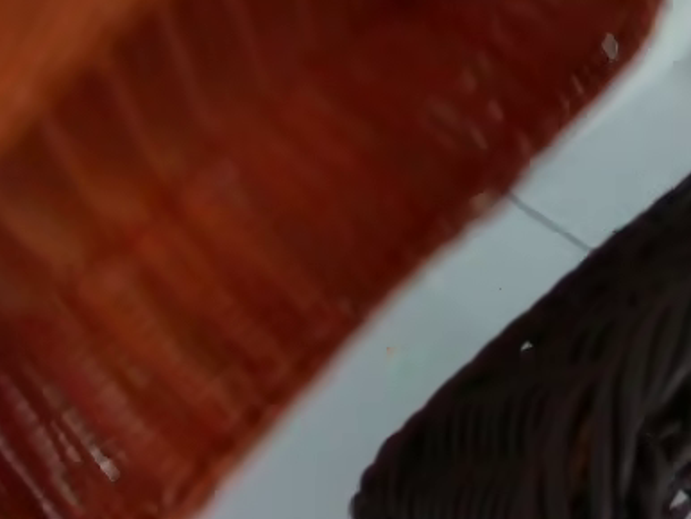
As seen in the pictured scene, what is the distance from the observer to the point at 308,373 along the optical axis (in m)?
0.388

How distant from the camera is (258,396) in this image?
0.380 meters

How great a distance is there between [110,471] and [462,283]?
0.400m

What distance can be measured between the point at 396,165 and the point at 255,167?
0.056m

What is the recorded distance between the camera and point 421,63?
0.435 metres

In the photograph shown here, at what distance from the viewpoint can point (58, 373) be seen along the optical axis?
38.0 cm

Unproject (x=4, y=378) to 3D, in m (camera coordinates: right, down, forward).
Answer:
(-0.118, 0.041, 0.376)

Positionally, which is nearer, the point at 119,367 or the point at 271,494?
the point at 119,367

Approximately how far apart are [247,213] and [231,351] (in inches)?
2.12

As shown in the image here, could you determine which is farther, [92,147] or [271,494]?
[271,494]

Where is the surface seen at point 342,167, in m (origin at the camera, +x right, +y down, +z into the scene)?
(-0.001, -0.036, 0.420)

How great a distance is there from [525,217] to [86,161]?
0.469 metres

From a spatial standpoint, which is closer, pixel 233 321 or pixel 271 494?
pixel 233 321

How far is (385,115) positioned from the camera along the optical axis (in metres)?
0.429

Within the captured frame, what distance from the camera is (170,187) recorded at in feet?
1.297

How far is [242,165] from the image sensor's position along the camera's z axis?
40.8 cm

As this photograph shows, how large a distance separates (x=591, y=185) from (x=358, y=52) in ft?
1.358

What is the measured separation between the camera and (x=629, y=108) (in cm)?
85.2

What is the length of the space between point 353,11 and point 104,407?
177 millimetres

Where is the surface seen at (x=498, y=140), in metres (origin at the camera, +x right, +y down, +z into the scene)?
(0.061, -0.047, 0.430)

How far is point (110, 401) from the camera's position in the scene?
1.233 ft
